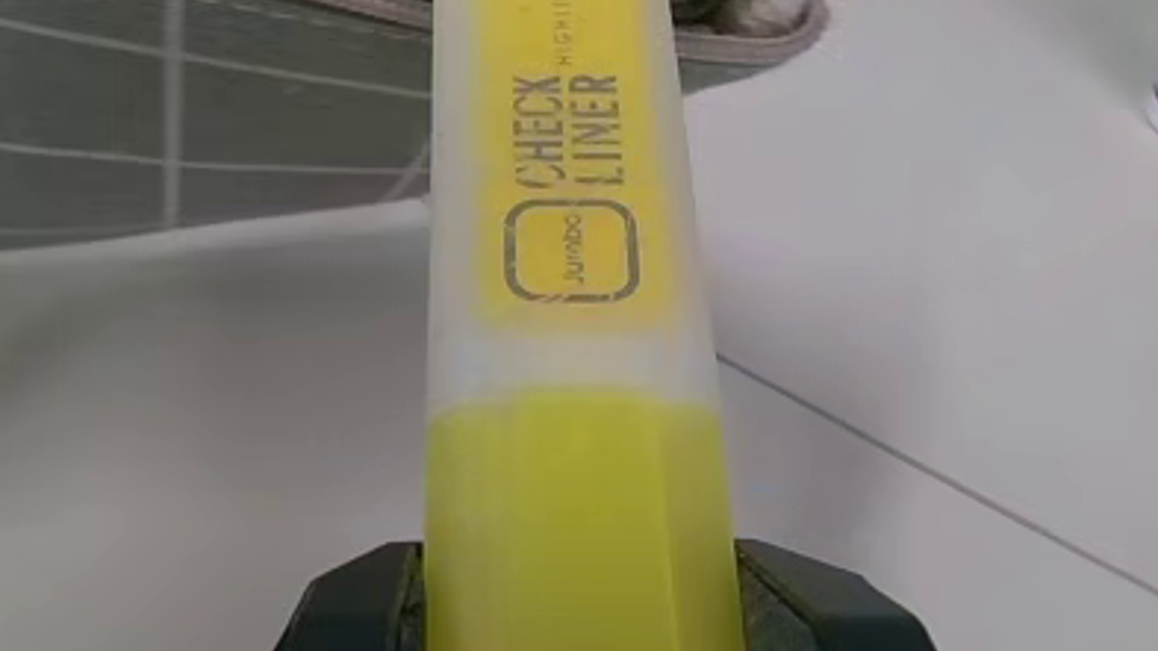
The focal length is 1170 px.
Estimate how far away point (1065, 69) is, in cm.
37.4
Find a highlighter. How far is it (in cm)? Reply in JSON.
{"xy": [570, 455], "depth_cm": 9.7}
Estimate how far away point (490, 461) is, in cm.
9.7
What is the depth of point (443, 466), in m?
0.099
